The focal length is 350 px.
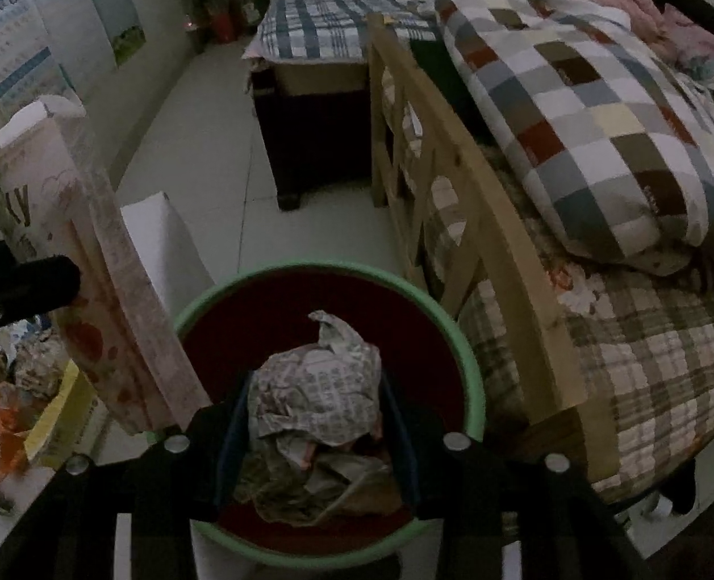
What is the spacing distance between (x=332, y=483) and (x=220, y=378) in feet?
0.825

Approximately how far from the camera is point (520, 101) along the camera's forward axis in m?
0.368

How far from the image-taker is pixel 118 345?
11.8cm

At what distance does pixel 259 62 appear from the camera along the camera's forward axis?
63.1 centimetres

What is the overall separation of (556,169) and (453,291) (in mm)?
185

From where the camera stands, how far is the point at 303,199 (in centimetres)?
101.2

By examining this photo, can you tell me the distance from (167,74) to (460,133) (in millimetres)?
2069

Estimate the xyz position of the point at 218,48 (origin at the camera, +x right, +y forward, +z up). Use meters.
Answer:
(-0.969, 2.000, 1.807)

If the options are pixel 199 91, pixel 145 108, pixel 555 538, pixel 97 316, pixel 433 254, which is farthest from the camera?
pixel 199 91

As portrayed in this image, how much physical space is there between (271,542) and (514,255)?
263 mm

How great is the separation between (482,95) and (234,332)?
0.447m

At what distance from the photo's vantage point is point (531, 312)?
0.207m

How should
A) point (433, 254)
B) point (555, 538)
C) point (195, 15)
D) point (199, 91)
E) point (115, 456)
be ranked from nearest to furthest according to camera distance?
point (555, 538), point (115, 456), point (433, 254), point (199, 91), point (195, 15)

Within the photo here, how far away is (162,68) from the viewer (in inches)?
58.99

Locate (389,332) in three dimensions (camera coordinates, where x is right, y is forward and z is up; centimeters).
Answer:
(3.1, 32.7, -4.0)

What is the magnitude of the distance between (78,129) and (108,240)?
0.150 feet

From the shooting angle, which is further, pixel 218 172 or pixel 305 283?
pixel 218 172

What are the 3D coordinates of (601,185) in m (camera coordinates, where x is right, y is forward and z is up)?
(0.252, 0.281, 0.104)

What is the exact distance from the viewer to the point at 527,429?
20.9 cm

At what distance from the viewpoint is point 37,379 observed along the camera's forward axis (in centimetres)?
20.5

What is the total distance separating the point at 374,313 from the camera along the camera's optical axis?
1.051ft

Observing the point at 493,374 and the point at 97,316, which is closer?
the point at 97,316

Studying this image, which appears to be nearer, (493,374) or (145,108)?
(493,374)
